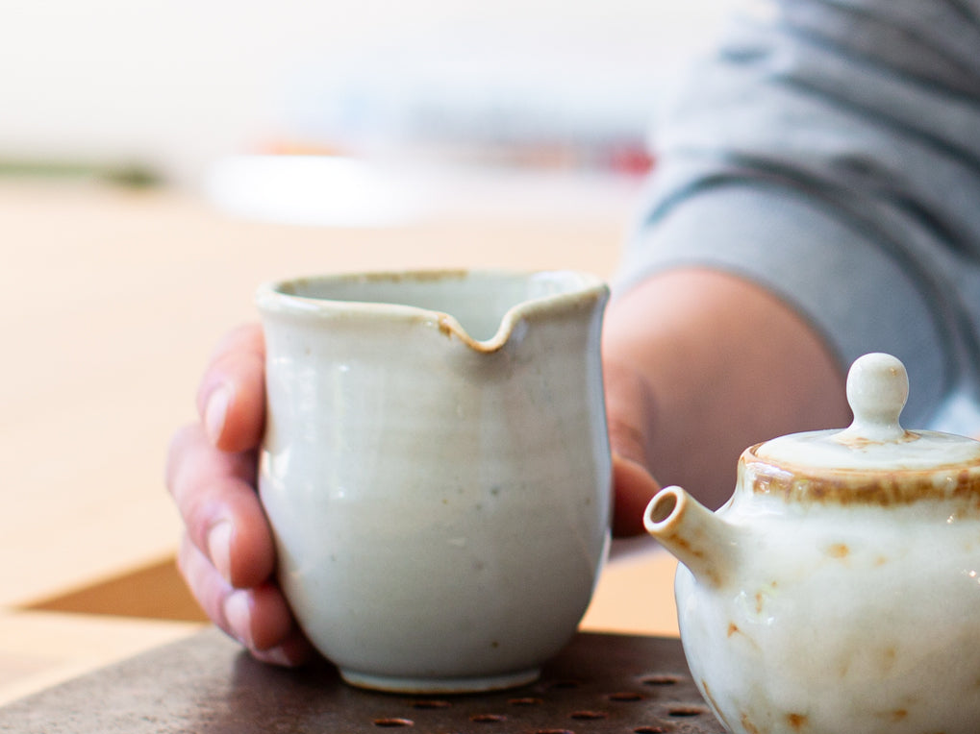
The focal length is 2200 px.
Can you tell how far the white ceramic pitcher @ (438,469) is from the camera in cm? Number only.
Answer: 59.3
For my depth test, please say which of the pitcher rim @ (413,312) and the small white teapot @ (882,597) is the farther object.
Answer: pitcher rim
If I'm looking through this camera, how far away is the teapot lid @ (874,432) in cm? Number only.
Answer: 52.1
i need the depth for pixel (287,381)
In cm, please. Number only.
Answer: 60.8
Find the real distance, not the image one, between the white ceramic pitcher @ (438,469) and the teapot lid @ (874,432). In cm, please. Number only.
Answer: 13.2
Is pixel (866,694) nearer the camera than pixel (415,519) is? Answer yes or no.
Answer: Yes.
